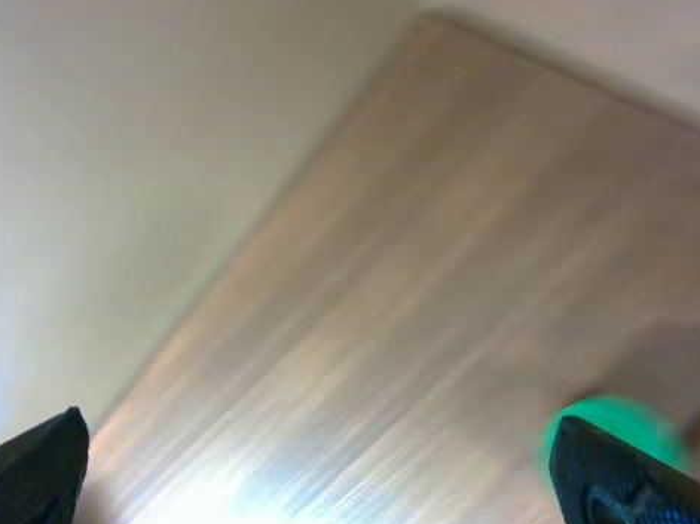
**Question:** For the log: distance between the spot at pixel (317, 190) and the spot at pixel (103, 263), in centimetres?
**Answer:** about 22.2 cm

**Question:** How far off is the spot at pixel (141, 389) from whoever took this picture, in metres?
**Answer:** about 0.548 m

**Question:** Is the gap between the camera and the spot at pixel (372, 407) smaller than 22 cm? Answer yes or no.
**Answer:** no

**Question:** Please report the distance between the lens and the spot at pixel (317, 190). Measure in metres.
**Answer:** about 0.510 m

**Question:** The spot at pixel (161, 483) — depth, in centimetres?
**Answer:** about 50.4 cm

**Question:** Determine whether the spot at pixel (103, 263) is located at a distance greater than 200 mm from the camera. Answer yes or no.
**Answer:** yes

